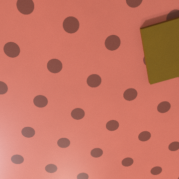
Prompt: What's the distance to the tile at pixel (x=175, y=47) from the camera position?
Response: 18.0 centimetres

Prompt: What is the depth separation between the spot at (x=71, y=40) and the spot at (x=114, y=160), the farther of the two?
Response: 5.9 centimetres

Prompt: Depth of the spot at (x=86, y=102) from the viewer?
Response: 20.1 centimetres

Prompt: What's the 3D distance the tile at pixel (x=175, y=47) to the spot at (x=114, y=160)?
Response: 12.7 centimetres

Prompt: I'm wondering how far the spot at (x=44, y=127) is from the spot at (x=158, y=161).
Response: 12.5 centimetres

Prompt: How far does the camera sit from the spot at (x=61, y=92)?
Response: 19.5 centimetres

